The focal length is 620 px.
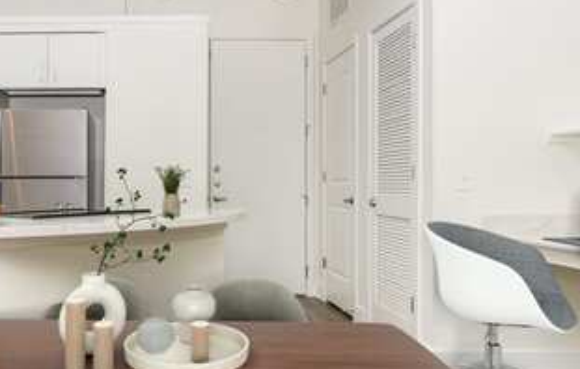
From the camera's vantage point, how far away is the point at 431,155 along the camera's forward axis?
12.3ft

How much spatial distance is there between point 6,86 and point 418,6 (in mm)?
3218

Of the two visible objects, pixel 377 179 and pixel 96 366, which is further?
pixel 377 179

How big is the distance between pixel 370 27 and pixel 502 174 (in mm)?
1638

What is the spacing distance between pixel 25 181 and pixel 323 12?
3.18 meters

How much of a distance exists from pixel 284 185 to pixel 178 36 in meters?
1.84

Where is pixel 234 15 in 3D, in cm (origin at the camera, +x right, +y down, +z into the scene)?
(-56, -162, 610)

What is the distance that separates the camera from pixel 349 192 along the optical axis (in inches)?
208

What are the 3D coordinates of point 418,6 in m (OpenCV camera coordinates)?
(0.74, -1.05, 3.93)

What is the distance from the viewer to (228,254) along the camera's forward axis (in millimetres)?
6017

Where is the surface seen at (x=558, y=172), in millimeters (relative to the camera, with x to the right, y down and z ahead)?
(1502, -57, 3794)

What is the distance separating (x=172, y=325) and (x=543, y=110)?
3.04 meters

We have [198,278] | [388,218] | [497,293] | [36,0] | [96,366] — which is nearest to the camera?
[96,366]

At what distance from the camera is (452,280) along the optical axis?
122 inches

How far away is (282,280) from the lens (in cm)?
613

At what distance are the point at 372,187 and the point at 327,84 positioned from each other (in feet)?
5.12

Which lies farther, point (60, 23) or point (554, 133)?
point (60, 23)

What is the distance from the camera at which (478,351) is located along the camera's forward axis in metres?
3.71

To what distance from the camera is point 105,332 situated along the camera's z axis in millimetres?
1171

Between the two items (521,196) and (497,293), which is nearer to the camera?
(497,293)

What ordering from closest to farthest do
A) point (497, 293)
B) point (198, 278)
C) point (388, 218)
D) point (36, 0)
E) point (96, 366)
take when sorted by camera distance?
point (96, 366)
point (497, 293)
point (198, 278)
point (388, 218)
point (36, 0)

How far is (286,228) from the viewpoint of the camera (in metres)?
6.13

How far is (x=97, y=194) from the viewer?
15.8ft
